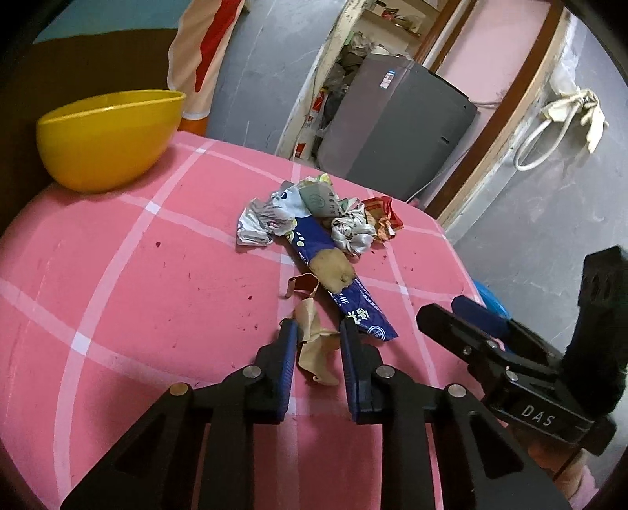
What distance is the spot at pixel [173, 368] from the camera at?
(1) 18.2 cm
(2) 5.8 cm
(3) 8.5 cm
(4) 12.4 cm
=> 3
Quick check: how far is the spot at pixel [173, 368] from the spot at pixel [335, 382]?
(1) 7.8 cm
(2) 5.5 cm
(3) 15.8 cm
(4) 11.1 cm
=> 1
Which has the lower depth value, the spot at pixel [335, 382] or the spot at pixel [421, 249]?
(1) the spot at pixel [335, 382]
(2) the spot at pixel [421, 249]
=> 1
